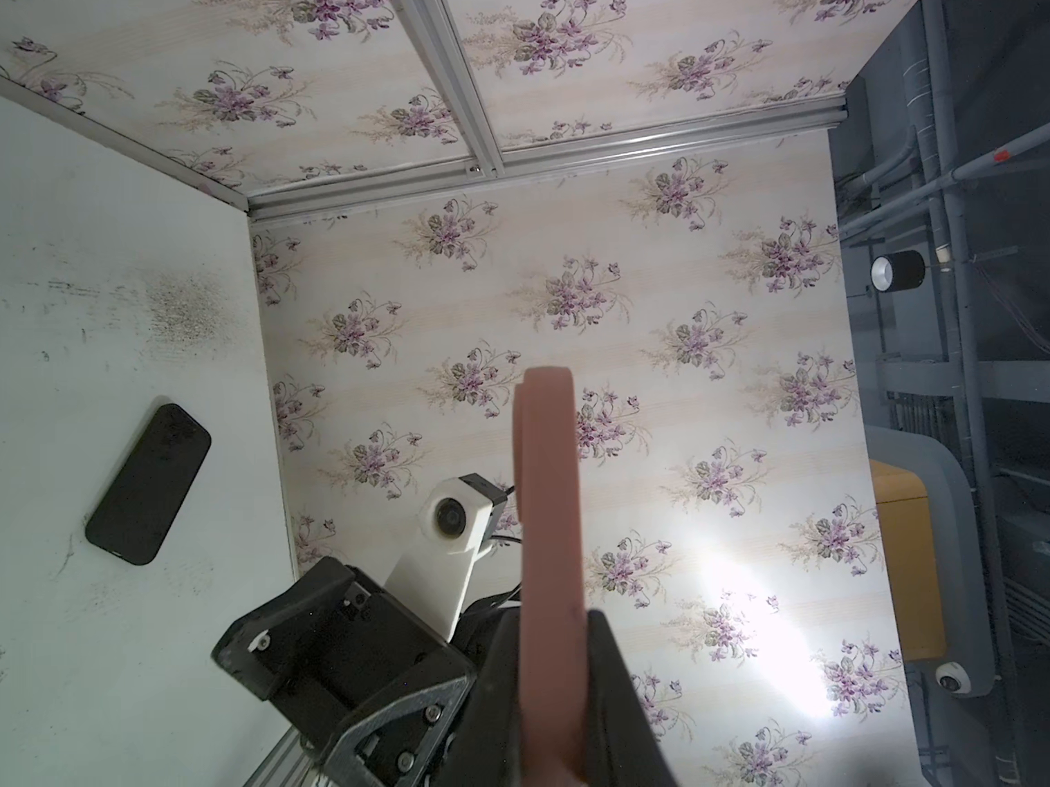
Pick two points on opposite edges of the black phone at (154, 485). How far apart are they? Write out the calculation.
Physical span ≈ 6.9 cm
Edges: (122, 467), (182, 501)
Apparent span = √((182 − 122)² + (501 − 467)²) = 69 px
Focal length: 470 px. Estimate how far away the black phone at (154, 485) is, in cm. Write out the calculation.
Distance from the camera = focal length × physical span ÷ apparent span = 470 × 6.9 ÷ 69 = 47.0 cm
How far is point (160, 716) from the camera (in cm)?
47.5
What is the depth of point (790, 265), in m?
0.780
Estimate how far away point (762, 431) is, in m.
0.789
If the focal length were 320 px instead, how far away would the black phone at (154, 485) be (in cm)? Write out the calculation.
Distance from the camera = focal length × physical span ÷ apparent span = 320 × 6.9 ÷ 69 = 32.0 cm
